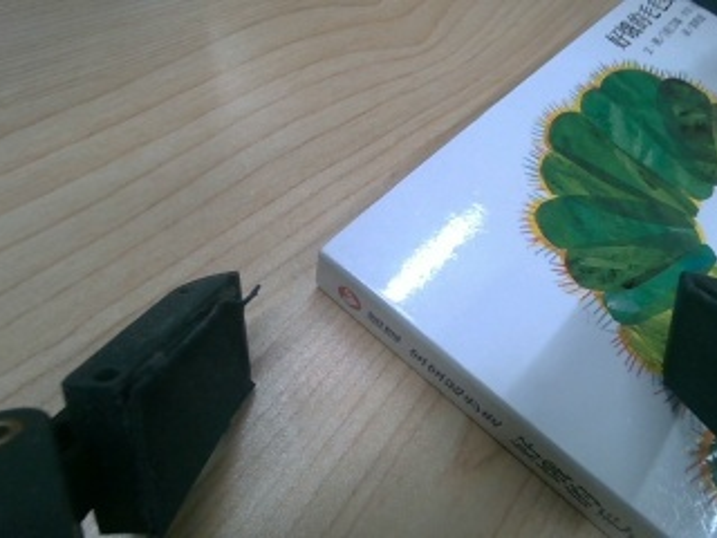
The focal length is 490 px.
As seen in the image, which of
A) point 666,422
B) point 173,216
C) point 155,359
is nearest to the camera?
point 155,359

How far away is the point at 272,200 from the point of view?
0.127m

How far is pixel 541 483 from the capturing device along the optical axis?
0.098 metres

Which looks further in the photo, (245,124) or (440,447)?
(245,124)

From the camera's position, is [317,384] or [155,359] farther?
[317,384]

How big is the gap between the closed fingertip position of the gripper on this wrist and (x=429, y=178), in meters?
0.030

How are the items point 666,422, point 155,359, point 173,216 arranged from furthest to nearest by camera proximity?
point 173,216, point 666,422, point 155,359

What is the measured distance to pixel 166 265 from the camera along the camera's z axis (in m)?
0.115

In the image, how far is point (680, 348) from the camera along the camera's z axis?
0.263 ft

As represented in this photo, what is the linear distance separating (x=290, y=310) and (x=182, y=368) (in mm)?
45

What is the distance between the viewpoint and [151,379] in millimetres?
61

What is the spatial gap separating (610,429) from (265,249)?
3.33 inches

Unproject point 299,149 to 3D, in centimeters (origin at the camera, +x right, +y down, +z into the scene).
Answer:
(-1.6, -3.3, 13.7)

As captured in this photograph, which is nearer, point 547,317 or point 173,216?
point 547,317

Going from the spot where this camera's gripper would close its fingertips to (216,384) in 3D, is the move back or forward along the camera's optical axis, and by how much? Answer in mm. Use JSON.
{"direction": "back", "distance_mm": 35}

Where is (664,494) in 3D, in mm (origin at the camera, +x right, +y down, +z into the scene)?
(56, 41, 83)

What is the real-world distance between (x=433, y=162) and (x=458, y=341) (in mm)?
47

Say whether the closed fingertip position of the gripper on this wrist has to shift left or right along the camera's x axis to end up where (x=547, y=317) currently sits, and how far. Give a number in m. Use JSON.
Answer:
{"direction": "right", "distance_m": 0.020}

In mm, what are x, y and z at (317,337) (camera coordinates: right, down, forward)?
(-9, 15, 110)

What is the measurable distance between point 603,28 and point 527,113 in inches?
2.29

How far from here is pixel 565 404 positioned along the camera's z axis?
90 mm

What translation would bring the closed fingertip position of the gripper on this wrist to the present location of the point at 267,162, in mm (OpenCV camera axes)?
(-44, -36, 21)

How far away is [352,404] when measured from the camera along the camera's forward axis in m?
0.103

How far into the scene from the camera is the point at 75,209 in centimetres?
11.9

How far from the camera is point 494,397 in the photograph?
0.300 ft

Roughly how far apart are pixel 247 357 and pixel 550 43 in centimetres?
16.7

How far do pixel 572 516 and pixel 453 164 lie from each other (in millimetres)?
82
